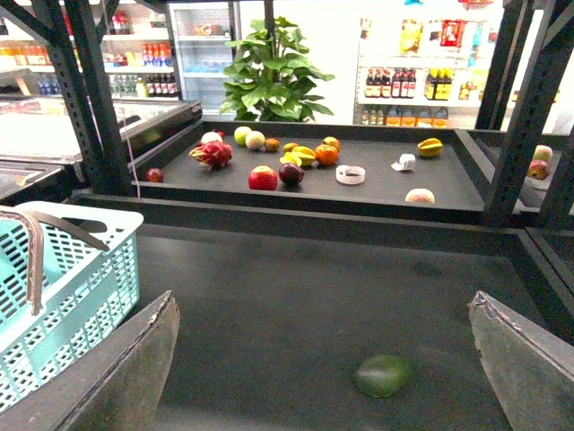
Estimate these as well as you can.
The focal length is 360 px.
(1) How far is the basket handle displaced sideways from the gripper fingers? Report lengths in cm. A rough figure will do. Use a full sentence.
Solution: Lining my fingers up with the basket handle takes a sideways move of 31 centimetres left.
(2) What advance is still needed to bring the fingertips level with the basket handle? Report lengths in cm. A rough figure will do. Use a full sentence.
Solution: The axial distance from the jaws to the basket handle is 28 centimetres.
